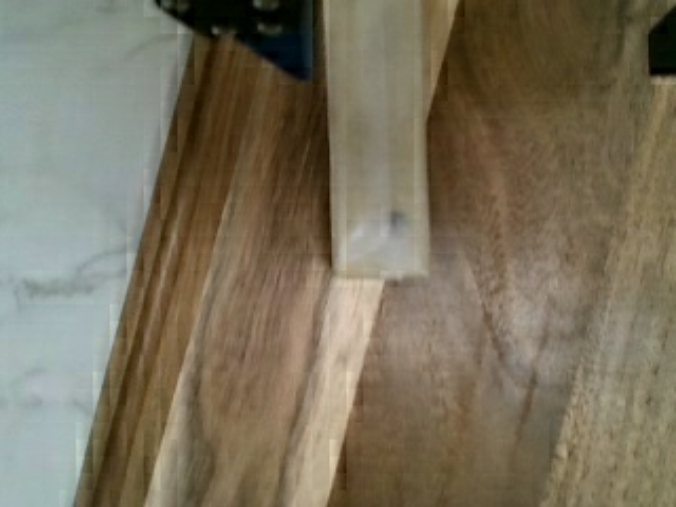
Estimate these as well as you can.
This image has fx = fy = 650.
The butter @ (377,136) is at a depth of 20.4 cm.
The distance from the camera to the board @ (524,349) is 23.2 cm.
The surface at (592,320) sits 23.0 cm from the camera.
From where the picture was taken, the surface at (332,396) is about 23.9 cm away.
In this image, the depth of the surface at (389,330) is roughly 23.7 cm.
